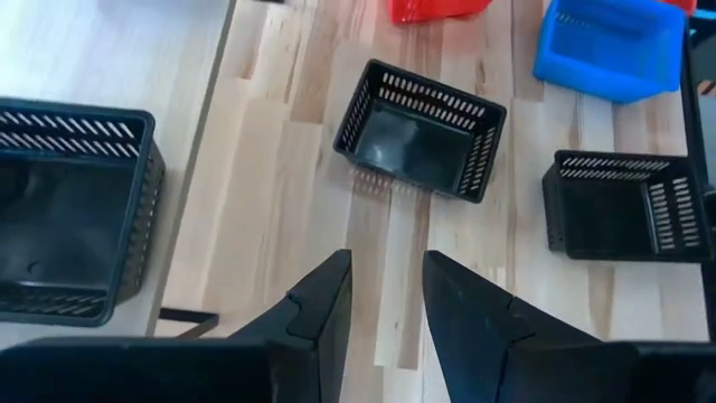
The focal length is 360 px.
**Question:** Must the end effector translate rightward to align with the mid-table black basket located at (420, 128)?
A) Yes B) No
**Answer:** A) Yes

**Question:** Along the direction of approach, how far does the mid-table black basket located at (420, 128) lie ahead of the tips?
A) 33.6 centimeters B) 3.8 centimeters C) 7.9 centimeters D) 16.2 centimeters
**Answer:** A) 33.6 centimeters

